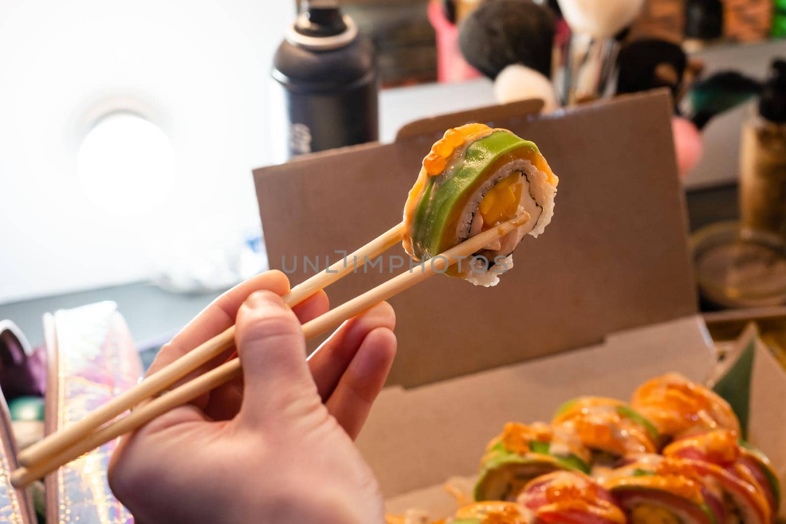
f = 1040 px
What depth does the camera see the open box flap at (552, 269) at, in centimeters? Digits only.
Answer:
49.6
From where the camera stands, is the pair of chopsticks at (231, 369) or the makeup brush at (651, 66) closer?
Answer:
pair of chopsticks
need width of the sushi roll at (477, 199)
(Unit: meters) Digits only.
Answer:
0.042
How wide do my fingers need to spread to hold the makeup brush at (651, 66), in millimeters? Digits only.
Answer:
35
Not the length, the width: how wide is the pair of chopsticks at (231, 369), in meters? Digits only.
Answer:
0.013
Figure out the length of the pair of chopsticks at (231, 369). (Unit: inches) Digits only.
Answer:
7.1
